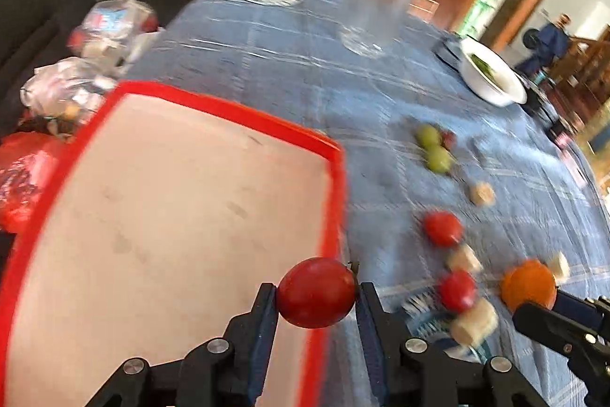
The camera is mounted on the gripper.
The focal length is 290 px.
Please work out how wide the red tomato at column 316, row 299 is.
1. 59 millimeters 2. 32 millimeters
2
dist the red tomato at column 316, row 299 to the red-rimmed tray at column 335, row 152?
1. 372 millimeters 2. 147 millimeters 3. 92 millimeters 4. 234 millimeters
2
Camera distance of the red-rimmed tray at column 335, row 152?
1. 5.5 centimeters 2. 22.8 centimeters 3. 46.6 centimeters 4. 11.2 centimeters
2
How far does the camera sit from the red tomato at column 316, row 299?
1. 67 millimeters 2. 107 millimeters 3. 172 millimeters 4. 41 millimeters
2
